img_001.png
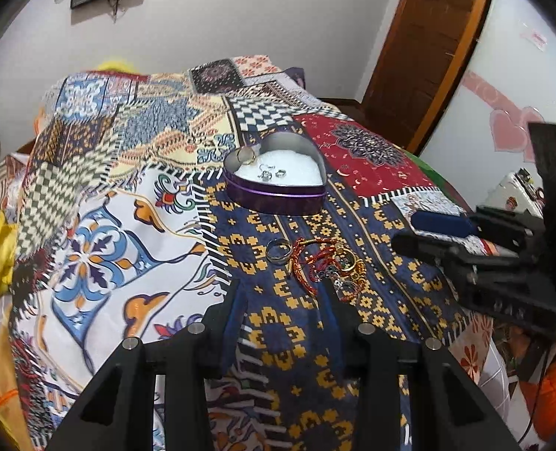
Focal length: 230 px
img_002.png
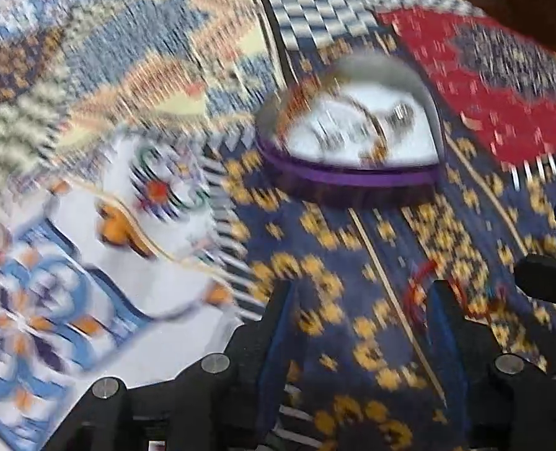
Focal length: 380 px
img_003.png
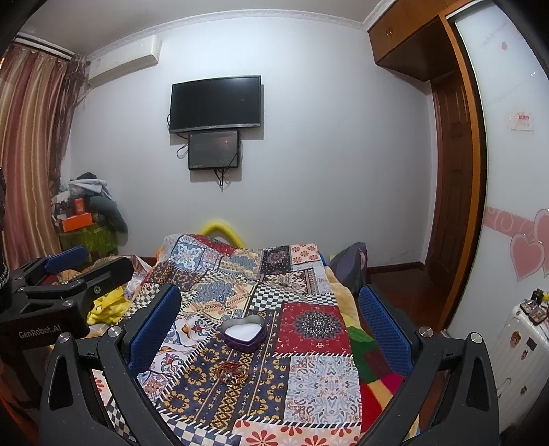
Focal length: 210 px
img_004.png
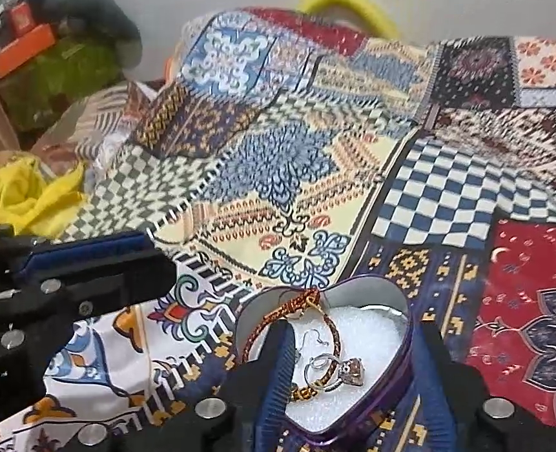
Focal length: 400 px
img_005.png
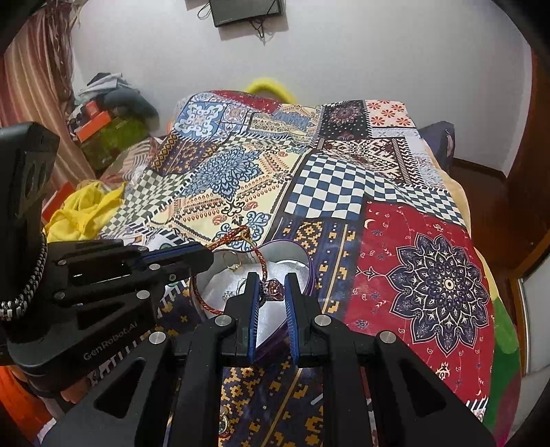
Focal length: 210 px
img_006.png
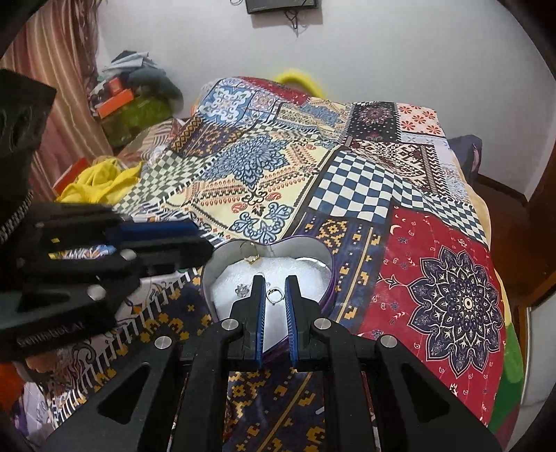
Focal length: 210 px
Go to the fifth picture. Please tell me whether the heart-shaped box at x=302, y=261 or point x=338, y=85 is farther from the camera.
Point x=338, y=85, it's more distant.
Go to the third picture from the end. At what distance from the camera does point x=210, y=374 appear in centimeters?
The depth is 23 cm.
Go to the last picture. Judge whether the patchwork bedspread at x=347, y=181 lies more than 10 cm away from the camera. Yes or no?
Yes
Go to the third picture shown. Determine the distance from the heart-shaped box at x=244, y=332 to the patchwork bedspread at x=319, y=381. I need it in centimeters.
20 cm
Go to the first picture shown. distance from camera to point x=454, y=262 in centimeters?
Point x=454, y=262 sits about 10 cm away.
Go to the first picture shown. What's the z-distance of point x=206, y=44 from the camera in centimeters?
The depth is 97 cm.
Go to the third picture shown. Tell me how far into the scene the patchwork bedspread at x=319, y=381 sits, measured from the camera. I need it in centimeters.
About 28 cm from the camera.
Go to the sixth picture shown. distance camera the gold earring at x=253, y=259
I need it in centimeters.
It's 17 cm away.
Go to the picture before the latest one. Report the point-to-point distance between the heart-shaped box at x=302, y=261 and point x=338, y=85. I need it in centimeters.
I'd say 127 cm.
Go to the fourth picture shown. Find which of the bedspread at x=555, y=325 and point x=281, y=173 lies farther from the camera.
It would be point x=281, y=173.
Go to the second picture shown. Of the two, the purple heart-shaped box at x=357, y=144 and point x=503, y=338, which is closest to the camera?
Point x=503, y=338.
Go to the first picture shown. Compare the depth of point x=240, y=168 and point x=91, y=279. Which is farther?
Probably point x=240, y=168.
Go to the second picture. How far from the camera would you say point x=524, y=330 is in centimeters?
It's roughly 14 cm from the lens.
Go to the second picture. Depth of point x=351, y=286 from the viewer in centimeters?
Roughly 17 cm from the viewpoint.
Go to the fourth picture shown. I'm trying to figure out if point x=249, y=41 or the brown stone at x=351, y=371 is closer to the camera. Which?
Closer: the brown stone at x=351, y=371
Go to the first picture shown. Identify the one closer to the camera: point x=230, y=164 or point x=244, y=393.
Point x=244, y=393, by the look of it.
